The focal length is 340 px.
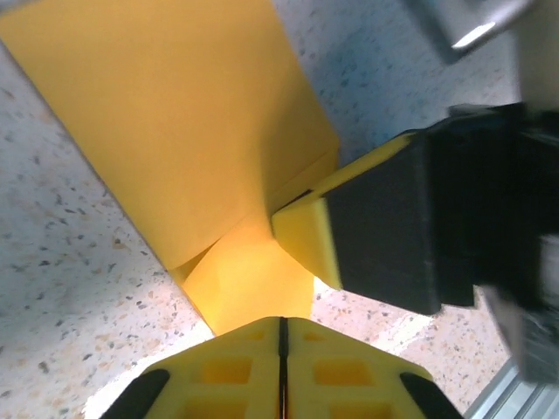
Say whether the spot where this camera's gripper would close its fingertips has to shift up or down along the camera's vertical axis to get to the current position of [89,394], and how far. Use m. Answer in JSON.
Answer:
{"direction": "down", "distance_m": 0.033}

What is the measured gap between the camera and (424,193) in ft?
0.33

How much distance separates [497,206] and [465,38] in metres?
0.05

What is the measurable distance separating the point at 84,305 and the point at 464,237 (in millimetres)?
130

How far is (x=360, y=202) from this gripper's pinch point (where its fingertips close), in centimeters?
4.7

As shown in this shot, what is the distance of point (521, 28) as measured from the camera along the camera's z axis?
99 mm

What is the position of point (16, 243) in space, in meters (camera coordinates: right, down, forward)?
(-0.085, 0.011, 0.109)

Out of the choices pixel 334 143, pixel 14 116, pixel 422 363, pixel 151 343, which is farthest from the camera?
pixel 422 363

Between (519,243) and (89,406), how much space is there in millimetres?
150

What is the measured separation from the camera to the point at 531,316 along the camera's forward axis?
8.4 cm

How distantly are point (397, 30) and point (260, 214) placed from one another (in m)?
0.12

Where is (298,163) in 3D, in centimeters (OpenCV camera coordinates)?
(0.9, -2.1, 15.6)

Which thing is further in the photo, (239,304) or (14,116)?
(239,304)

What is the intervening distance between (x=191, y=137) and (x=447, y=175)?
93 millimetres

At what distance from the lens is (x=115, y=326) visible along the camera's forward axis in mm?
124

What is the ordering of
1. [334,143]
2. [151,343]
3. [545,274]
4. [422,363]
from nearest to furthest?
[545,274] < [151,343] < [334,143] < [422,363]

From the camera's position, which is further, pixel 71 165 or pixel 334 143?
pixel 334 143

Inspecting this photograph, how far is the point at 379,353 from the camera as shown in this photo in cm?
7.0

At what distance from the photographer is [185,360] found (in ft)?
0.22

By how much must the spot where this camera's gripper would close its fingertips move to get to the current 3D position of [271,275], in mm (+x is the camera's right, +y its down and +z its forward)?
(-5, -4, 60)

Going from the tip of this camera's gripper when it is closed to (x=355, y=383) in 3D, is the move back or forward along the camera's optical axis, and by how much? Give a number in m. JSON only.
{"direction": "back", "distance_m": 0.024}

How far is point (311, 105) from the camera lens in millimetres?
158

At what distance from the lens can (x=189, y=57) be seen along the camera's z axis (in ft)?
0.43

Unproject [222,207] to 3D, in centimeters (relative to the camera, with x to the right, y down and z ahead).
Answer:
(-2.4, -0.1, 14.1)

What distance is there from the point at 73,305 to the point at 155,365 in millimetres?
71

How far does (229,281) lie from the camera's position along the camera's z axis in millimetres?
144

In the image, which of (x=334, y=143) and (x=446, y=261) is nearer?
(x=446, y=261)
